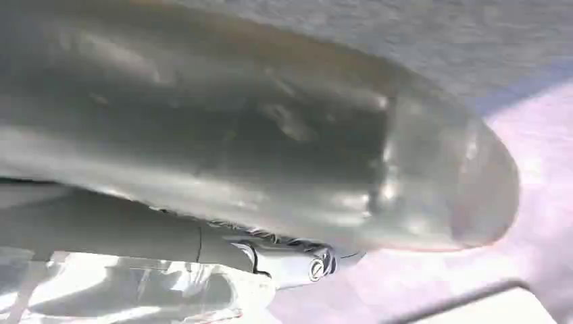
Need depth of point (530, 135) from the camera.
113.8 cm

